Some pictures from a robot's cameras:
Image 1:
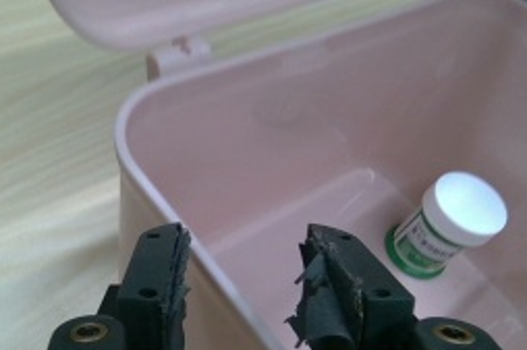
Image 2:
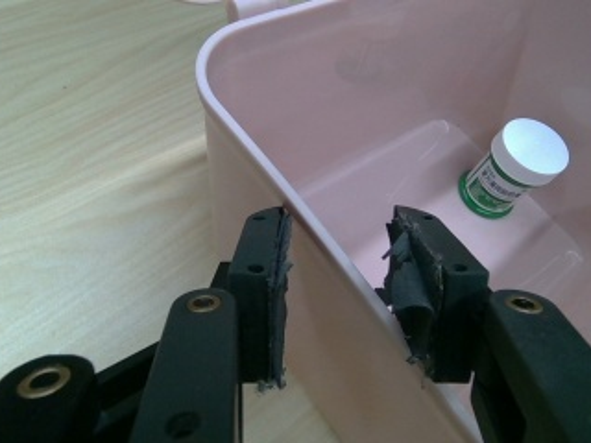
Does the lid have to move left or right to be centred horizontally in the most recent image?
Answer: left
